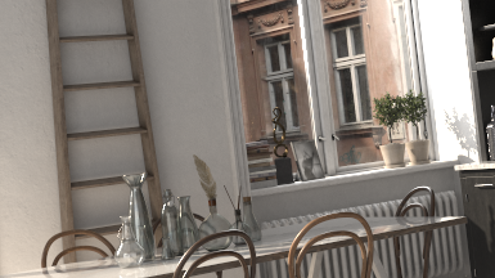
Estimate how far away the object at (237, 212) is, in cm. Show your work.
Edge pixels: (225, 184), (235, 229)
True size ≈ 21.5 cm
Size in the image = √((235 − 225)² + (229 − 184)²) = 46 px
Focal length ≈ 1140 px
Distance = focal length × true size / size in the image = 1140 × 21.5 / 46 = 532.8 cm
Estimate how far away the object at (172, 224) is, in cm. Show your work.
Edge pixels: (169, 189), (172, 258)
True size ≈ 31.1 cm
Size in the image = √((172 − 169)² + (258 − 189)²) = 69 px
Distance = focal length × true size / size in the image = 1140 × 31.1 / 69 = 513.8 cm
